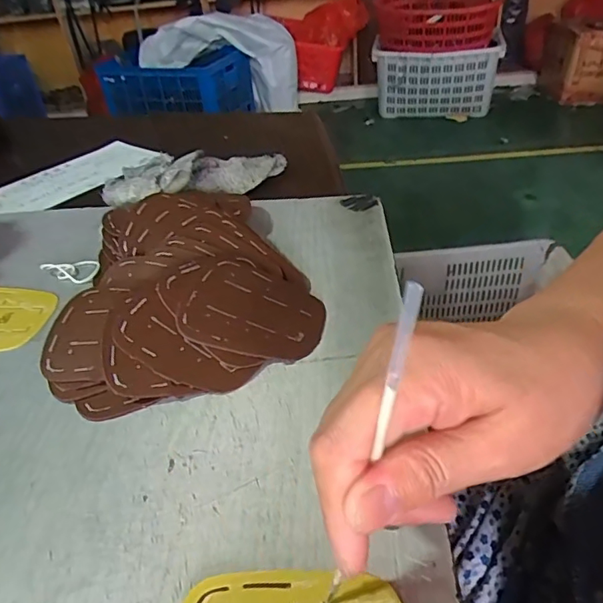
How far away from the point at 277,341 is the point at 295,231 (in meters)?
0.14

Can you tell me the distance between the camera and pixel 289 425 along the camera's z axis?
26.6cm

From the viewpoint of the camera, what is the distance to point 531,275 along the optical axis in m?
1.26

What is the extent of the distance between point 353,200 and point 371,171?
1845mm

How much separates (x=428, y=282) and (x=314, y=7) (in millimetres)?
1841

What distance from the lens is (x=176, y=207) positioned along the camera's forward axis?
39.6cm

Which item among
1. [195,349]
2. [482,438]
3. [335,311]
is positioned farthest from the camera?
[335,311]

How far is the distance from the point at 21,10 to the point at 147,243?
7.571 ft

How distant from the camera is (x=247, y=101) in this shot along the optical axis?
2.70 meters

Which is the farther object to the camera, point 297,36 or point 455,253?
point 297,36

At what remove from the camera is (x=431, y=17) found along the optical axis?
241.9cm

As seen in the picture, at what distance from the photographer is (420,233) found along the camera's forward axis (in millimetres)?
1903

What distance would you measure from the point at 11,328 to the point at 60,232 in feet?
0.40

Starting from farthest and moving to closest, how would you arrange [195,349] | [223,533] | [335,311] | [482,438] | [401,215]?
[401,215]
[335,311]
[195,349]
[223,533]
[482,438]

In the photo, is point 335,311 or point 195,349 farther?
point 335,311

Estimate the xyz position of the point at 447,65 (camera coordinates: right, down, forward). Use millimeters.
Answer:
(682, -1106, 2437)

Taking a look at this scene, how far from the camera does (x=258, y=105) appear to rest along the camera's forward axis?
2.79m

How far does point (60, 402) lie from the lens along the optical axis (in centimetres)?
28.8

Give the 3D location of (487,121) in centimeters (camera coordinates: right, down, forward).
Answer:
(93.0, -90.0, 260.8)

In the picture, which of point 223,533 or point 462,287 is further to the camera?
point 462,287

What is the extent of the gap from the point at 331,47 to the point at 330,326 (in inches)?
102.38

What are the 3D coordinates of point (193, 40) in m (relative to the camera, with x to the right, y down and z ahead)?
(-0.452, -1.097, 2.187)

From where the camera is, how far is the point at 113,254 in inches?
14.71
